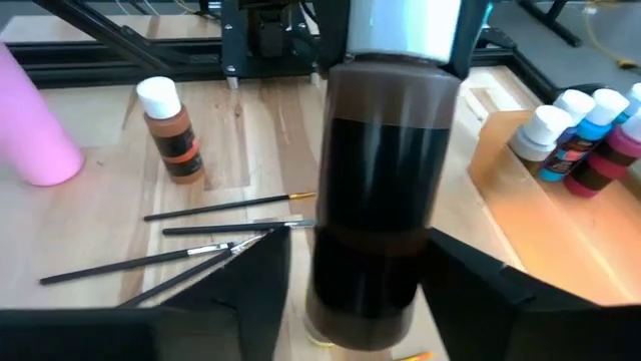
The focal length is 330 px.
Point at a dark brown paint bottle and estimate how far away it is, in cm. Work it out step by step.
Pixel: (386, 181)
Edges: (322, 152), (439, 179)
Size in pixels = sqrt((439 - 322)**2 + (179 - 152)**2) = 120 px
Physical size ~ 3.1 cm
Distance = focal length * physical size / size in pixels = 330 * 3.1 / 120 = 8.5 cm
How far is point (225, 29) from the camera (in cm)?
45.2
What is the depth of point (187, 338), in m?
0.041
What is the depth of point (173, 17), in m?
0.512
